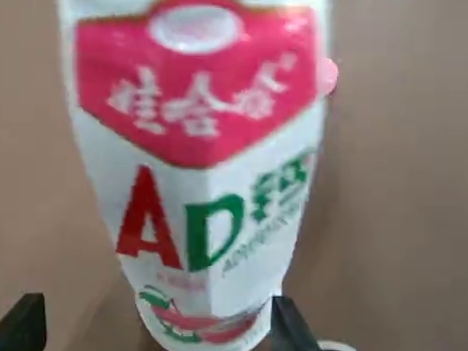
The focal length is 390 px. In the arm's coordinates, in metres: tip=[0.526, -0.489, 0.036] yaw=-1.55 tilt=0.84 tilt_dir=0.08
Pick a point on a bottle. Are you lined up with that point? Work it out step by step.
Bottle: at (195, 28)
Going straight down, the gripper lands at: (160, 301)
Offset right in the image ≈ 0.020 m
Offset up in the image ≈ 0.002 m
Image right, in the arm's axes = (cos(yaw), sin(yaw)) = (cos(-1.55), sin(-1.55)) = (0.021, -1.000)
Image up, in the arm's axes = (-sin(yaw), cos(yaw)) = (1.000, 0.021)
Move = offset right × image right + offset up × image up = 0.020 × (0.021, -1.000) + 0.002 × (1.000, 0.021) = (0.002, -0.020) m
New position = tip + move = (0.526, -0.489) + (0.002, -0.020) = (0.528, -0.509) m
Length of the move = √(0.002² + (-0.020)²) = 0.02010 m
Lined up (within 0.02 m)? 0.02010 ≥ 0.02, so no
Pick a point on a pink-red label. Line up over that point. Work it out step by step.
Pink-red label: at (193, 79)
Going straight down, the gripper lands at: (160, 301)
Offset right in the image ≈ 0.019 m
Offset up in the image ≈ -0.003 m
Image right, in the arm's axes = (cos(yaw), sin(yaw)) = (cos(-1.55), sin(-1.55)) = (0.021, -1.000)
Image up, in the arm's axes = (-sin(yaw), cos(yaw)) = (1.000, 0.021)
Move = offset right × image right + offset up × image up = 0.019 × (0.021, -1.000) + (-0.003) × (1.000, 0.021) = (-0.003, -0.019) m
New position = tip + move = (0.526, -0.489) + (-0.003, -0.019) = (0.523, -0.508) m
Length of the move = √((-0.003)² + (-0.019)²) = 0.019 m
Already lined up (within 0.02 m)? 0.019 < 0.02, so yes
